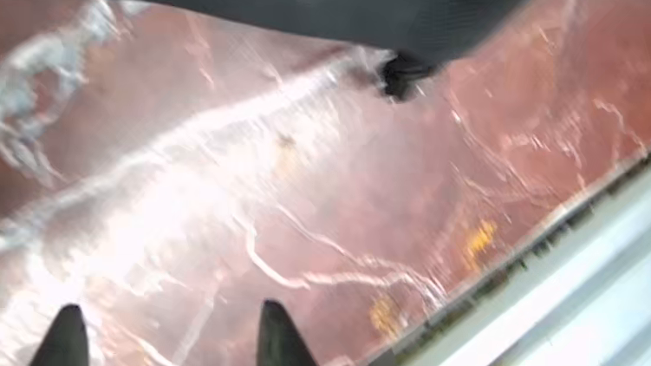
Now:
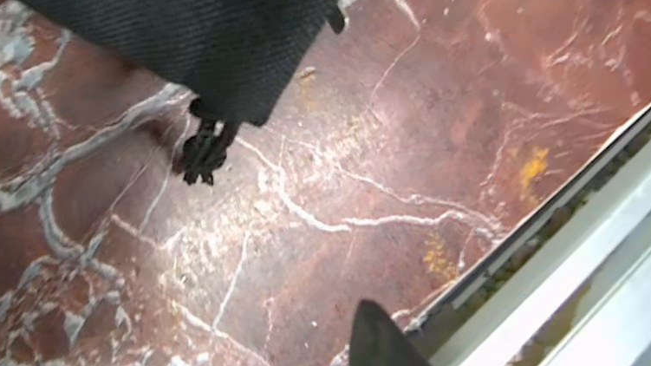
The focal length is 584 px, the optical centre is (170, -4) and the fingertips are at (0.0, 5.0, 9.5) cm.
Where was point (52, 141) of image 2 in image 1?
[45, 191]
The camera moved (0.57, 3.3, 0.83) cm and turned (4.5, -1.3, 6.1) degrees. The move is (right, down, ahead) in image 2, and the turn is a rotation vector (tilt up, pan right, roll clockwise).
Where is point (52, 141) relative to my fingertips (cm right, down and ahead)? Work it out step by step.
Match in image 1: (45, 191)
Lens distortion: small
Without the rotation = (45, 191) rotated by (-4.5, 1.3, -6.1) degrees = (80, 254)
Shift in y = 254 - 141 = 113 px
Pixels from centre = 254 - (-4) = 258 px
Depth = (focal length × move down - pixels from centre × move ahead) / shift = (584 × 3.3 - 258 × 0.83) / 113 = (1927.2 - 214.14) / 113 = 1713.06 / 113 = 15.2 cm
Right of the camera ≈ -3.1 cm
Down from the camera ≈ 3.5 cm
From the fingertips = (right, down, depth) - fingertips = (-3.1, 3.5, 15.2) - (0.0, 5.0, 9.5) = (-3.1, -1.5, 5.7) cm
Would closing now pinch that exact spot? no
